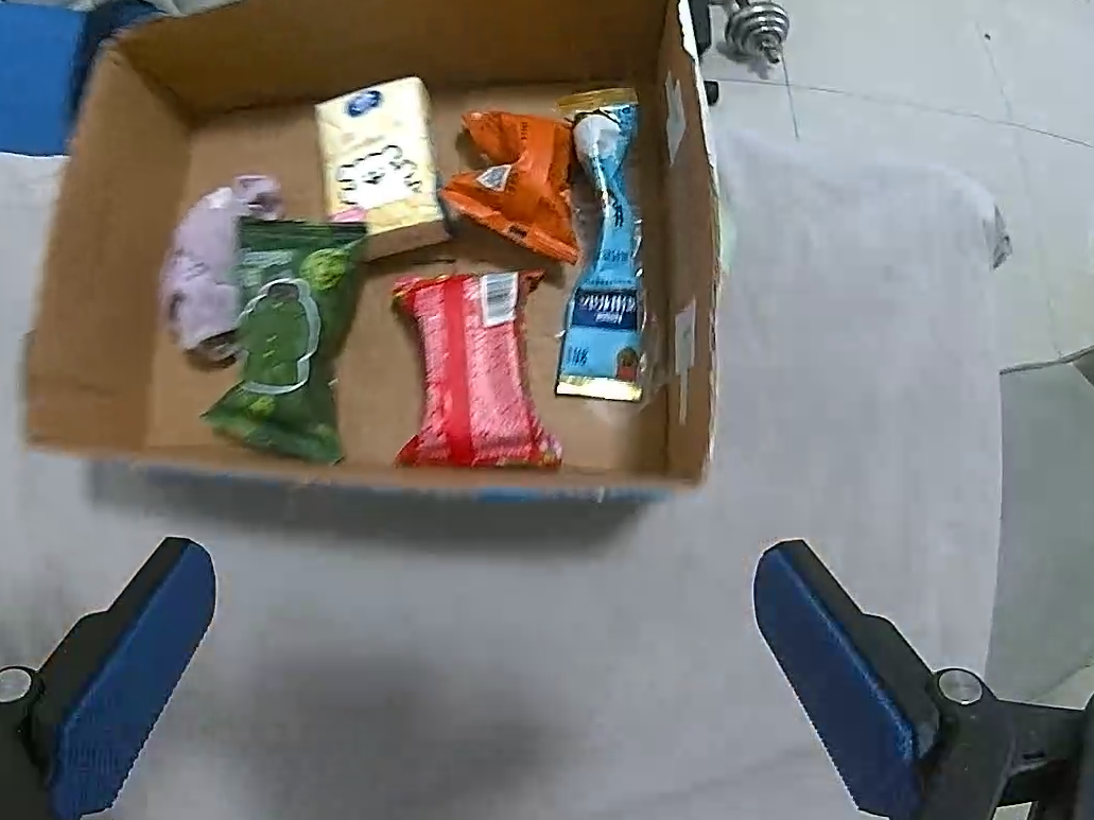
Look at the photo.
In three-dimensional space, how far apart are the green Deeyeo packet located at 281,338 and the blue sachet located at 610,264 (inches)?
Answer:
6.8 inches
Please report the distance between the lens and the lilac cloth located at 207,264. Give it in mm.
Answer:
350 millimeters
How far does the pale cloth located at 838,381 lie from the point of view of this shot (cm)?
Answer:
32.8 centimeters
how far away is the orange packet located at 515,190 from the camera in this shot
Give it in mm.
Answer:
320 millimeters
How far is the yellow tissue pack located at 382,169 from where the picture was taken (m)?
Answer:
0.342 meters
